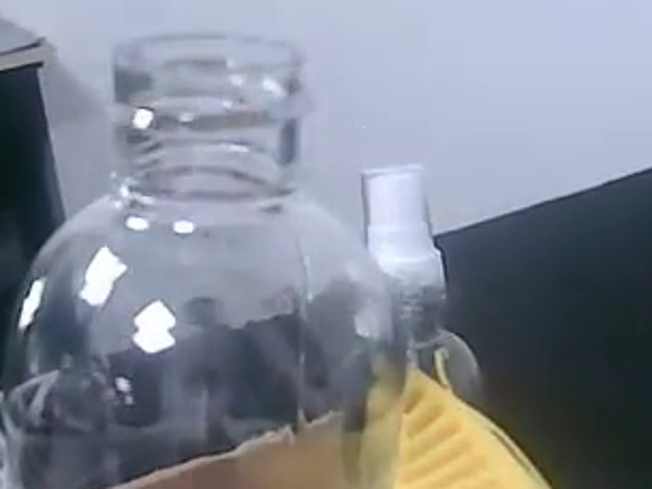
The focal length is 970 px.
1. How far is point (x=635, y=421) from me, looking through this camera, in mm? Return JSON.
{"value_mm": 424}
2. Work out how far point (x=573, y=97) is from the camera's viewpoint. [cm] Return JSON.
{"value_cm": 89.6}
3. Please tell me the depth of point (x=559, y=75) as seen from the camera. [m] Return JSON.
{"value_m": 0.902}
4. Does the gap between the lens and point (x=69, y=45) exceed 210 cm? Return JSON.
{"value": false}
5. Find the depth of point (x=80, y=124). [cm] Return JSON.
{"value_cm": 165.7}
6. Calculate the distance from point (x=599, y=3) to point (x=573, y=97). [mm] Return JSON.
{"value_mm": 88}
